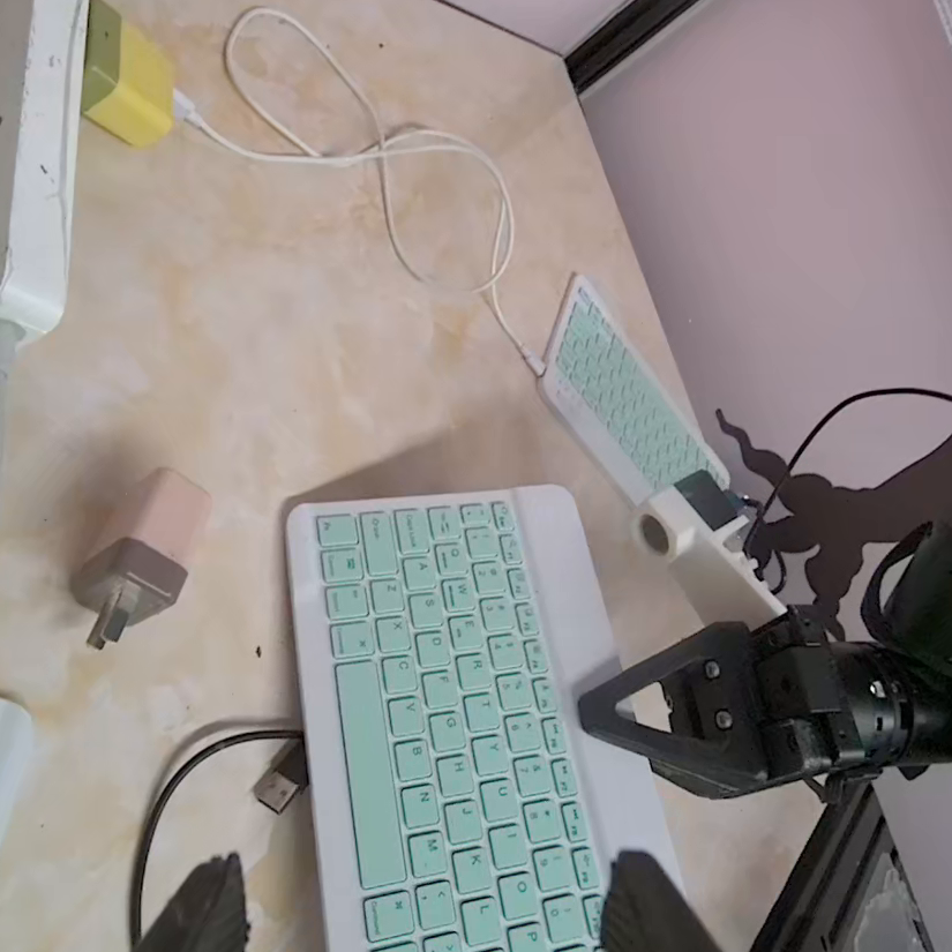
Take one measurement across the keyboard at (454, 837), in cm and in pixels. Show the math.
Physical span ~ 15.1 cm
Edges: (317, 851), (663, 816)
Span in the image = sqrt((663 - 317)**2 + (851 - 816)**2) = 348 px
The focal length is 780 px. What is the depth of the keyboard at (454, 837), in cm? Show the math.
Distance from the camera = focal length * physical span / span in the image = 780 * 15.1 / 348 = 33.8 cm
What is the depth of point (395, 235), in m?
0.498
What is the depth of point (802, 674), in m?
0.325
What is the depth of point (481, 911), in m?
0.306
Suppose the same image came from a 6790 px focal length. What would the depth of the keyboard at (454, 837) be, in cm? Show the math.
Distance from the camera = focal length * physical span / span in the image = 6790 * 15.1 / 348 = 294.6 cm
